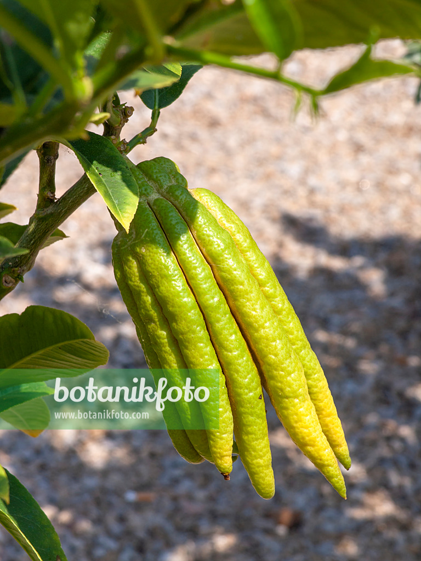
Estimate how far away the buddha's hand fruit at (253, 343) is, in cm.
85.6
